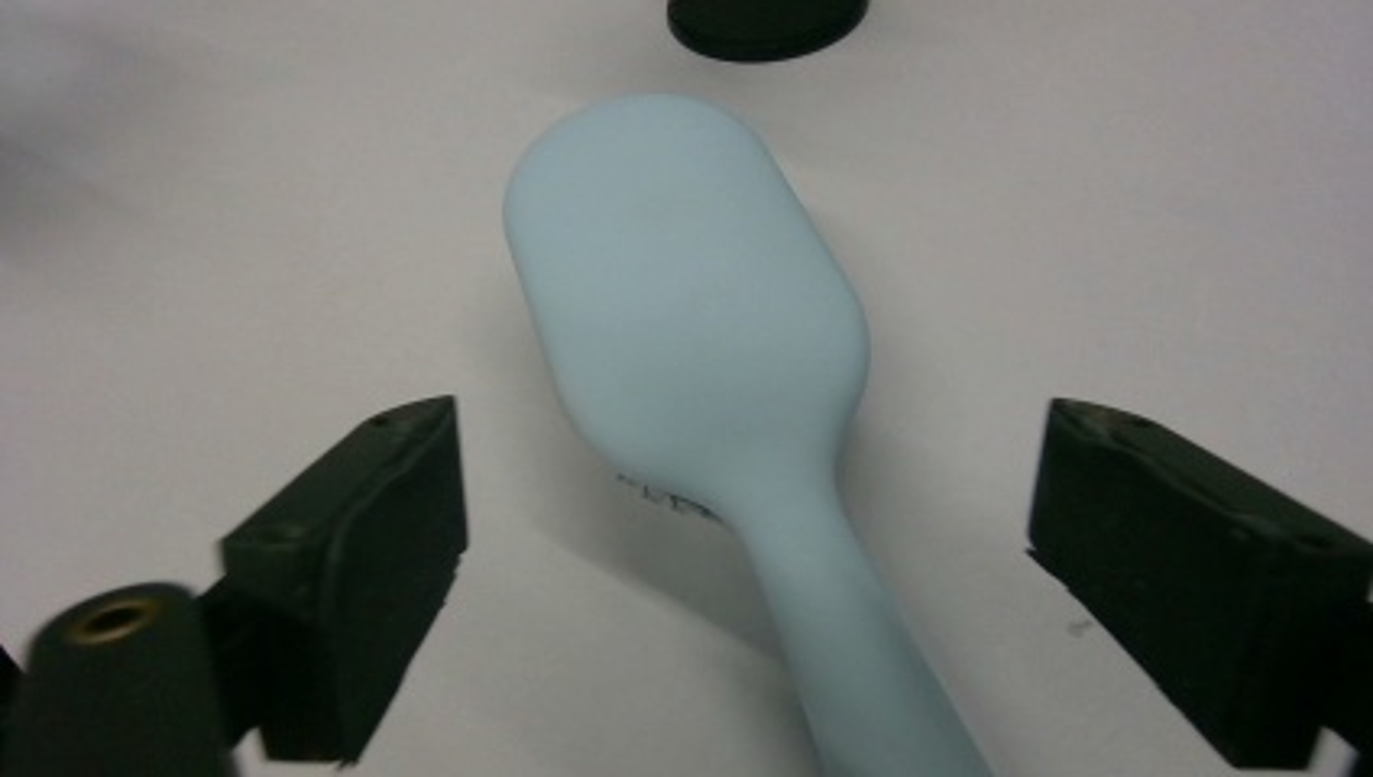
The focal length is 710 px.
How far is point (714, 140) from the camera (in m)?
0.179
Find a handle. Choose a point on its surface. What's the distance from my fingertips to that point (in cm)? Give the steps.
Where the fingertips would meet: at (740, 428), depth ≈ 11.2 cm
Handle: at (888, 730), depth ≈ 11.2 cm
Forward = object depth − fingertip depth = 11.2 − 11.2 = 0.0 cm
Right of the fingertips ≈ 2.4 cm
Down from the fingertips ≈ 4.9 cm
Total distance = √(forward² + right² + down²) = √(0.0² + 2.4² + 4.9²) = 5.5 cm
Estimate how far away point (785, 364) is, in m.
0.146
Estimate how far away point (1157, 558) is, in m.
0.074
